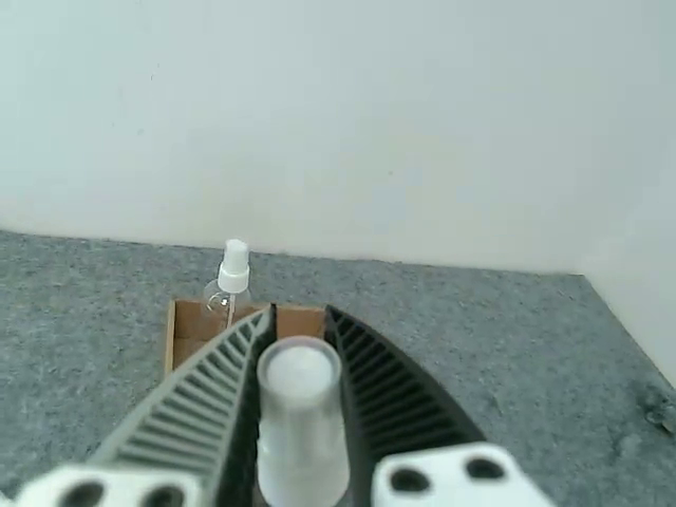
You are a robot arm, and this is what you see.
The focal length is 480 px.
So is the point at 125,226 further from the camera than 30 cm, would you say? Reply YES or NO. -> YES
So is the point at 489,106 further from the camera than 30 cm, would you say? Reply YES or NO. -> YES
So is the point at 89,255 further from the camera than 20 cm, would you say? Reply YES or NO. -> YES
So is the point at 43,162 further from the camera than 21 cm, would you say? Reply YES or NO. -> YES
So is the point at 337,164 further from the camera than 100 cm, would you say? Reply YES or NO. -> NO
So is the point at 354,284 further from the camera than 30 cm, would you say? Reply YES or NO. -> YES
